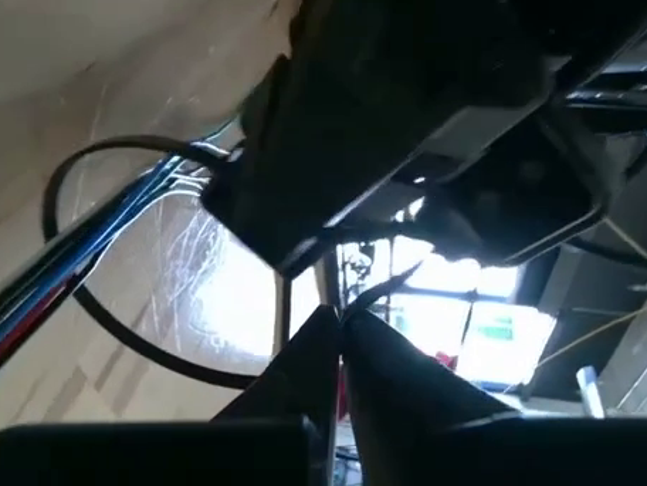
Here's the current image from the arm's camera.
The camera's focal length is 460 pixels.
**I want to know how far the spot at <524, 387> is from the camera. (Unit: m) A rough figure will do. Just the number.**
3.9

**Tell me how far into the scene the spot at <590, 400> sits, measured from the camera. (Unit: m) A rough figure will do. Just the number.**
3.8

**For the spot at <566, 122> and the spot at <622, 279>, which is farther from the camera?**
spot at <622, 279>

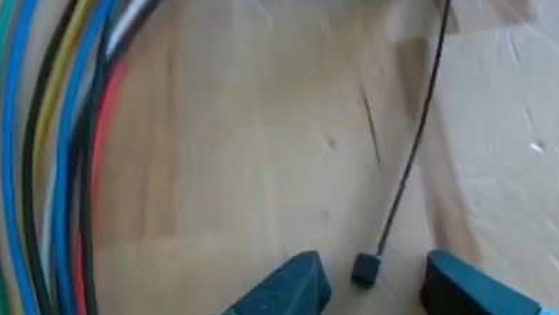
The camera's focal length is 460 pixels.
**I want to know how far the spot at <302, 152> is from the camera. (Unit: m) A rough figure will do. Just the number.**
0.1

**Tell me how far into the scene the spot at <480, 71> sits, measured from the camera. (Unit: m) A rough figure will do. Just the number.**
0.1

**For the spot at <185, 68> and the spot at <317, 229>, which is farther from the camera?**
spot at <185, 68>

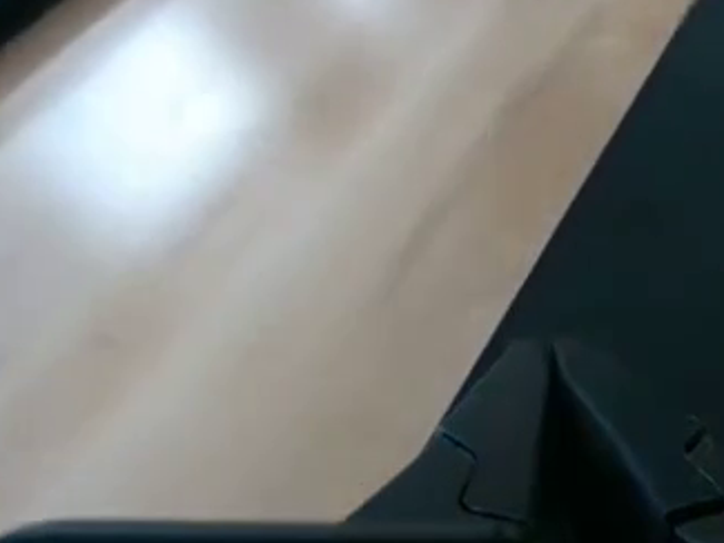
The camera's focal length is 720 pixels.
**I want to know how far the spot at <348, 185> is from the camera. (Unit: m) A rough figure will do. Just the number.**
0.2

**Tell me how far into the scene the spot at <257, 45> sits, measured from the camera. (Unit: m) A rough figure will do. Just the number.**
0.2

